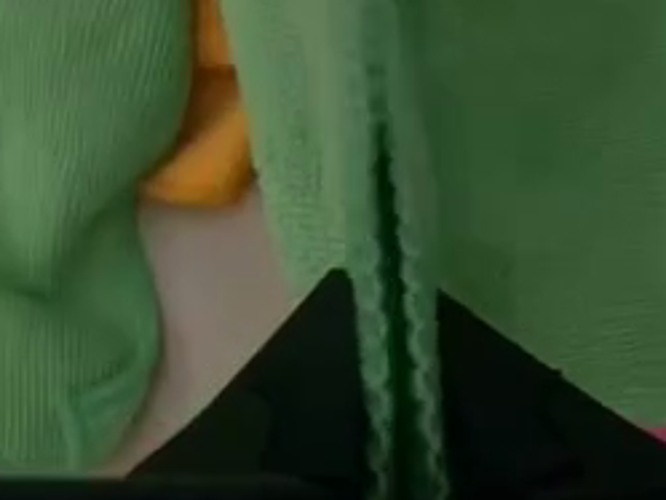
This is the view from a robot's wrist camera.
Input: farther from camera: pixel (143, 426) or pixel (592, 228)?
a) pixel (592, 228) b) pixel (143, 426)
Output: b
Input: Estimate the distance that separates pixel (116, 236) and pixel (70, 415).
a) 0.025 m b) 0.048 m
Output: b
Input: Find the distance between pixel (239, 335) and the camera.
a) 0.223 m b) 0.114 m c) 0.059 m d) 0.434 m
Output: a
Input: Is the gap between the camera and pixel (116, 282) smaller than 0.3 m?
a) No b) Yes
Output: b
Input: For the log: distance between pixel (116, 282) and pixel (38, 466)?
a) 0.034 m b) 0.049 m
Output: b
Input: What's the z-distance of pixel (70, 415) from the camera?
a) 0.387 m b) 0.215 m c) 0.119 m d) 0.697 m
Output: b
